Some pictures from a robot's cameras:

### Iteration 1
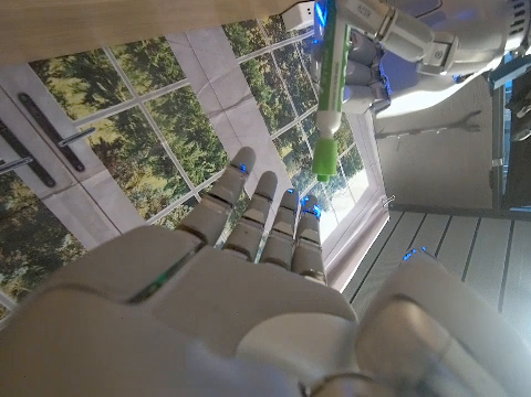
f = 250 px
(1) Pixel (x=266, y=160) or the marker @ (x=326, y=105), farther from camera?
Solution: pixel (x=266, y=160)
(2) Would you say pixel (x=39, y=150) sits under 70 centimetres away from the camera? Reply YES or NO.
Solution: YES
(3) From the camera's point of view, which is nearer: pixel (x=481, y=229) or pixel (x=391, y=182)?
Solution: pixel (x=481, y=229)

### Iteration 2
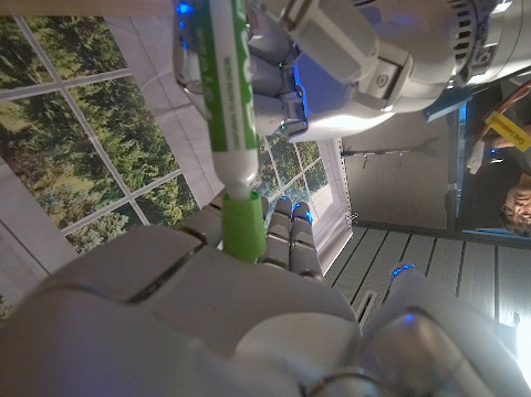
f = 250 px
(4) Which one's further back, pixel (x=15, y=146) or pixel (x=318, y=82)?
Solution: pixel (x=15, y=146)
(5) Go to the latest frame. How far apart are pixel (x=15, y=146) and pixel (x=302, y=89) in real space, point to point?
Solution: 48.3 centimetres
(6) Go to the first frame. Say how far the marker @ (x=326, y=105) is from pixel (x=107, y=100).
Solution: 47.8 centimetres
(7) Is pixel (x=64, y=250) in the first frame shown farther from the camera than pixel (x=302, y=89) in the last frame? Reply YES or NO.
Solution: YES
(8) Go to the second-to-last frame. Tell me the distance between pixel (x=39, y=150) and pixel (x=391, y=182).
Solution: 267.5 centimetres
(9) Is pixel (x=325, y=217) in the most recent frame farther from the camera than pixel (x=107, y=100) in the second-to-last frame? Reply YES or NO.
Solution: YES
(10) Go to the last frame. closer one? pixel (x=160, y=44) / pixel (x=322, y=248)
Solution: pixel (x=160, y=44)
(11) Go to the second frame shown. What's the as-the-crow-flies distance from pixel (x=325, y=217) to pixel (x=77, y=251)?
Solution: 85.7 centimetres
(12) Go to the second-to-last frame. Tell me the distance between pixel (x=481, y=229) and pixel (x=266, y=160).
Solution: 208.9 centimetres
